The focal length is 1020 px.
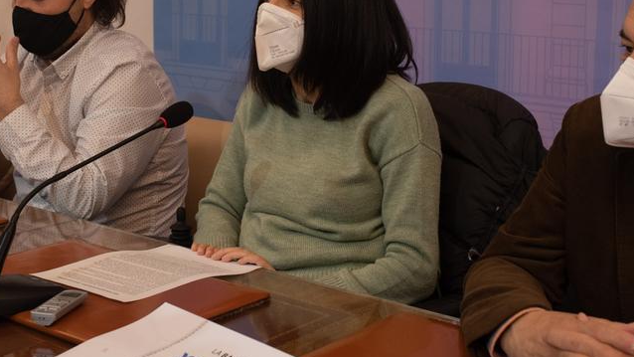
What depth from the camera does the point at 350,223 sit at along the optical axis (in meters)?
1.91

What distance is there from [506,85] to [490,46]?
115 mm

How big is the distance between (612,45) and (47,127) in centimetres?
137

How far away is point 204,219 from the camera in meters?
2.09

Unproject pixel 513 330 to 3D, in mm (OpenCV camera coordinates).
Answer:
(225, 174, 1177)

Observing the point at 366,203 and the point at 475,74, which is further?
the point at 475,74

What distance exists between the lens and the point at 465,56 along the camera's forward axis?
2.80m

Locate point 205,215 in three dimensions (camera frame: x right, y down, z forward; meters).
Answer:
(-0.23, 0.07, 2.10)

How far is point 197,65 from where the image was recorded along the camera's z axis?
3.49 metres

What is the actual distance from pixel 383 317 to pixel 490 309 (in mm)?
170

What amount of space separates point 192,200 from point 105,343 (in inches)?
52.4

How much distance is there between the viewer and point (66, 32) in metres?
2.31

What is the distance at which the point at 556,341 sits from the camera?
1108 mm

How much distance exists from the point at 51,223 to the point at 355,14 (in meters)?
0.68

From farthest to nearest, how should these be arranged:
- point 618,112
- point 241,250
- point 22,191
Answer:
point 22,191 → point 241,250 → point 618,112

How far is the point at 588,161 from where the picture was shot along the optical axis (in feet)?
4.72

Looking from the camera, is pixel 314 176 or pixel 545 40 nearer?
pixel 314 176

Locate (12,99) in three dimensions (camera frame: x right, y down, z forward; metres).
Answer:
(-0.63, -0.16, 2.12)

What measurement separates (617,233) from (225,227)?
0.90 meters

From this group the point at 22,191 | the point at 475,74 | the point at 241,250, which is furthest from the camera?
the point at 475,74

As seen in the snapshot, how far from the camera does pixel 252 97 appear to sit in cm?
207

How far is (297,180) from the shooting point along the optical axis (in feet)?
6.36

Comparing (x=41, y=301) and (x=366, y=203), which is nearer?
(x=41, y=301)
